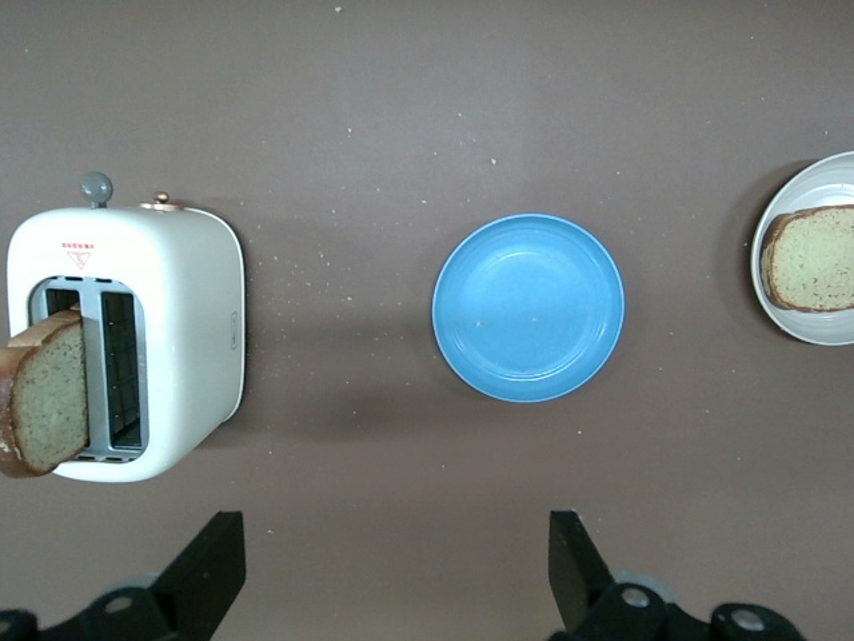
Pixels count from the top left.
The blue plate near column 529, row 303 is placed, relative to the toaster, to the right in this shot.
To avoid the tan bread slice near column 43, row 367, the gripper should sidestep right.
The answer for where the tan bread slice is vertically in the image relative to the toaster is down.
